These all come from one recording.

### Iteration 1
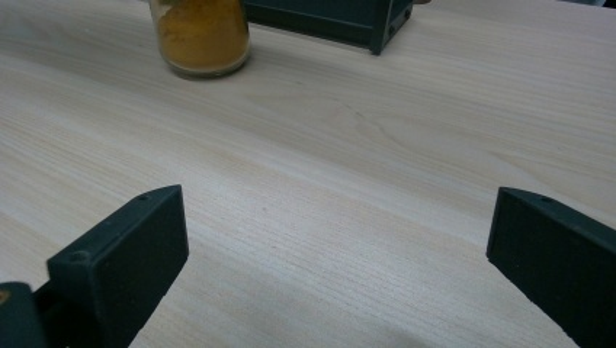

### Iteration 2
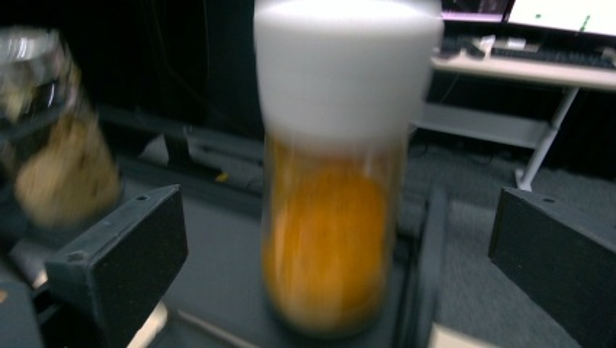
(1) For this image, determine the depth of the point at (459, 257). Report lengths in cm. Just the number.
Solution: 144.1
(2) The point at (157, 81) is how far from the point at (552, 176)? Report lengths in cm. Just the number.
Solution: 234.4
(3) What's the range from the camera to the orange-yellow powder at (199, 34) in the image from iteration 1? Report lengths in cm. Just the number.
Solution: 23.7
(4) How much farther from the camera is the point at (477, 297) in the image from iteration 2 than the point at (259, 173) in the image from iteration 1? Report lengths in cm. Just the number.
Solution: 108.9
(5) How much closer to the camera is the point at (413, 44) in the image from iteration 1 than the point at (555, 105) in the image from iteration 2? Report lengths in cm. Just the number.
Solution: 136.0
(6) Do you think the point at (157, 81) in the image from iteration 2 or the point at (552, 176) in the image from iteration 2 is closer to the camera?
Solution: point at (157, 81) in the image from iteration 2
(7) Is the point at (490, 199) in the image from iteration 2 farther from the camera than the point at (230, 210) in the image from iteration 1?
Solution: Yes
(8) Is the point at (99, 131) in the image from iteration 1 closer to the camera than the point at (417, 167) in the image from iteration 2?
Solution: Yes
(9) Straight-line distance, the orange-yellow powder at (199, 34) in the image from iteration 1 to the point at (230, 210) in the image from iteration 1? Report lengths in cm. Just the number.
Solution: 14.8
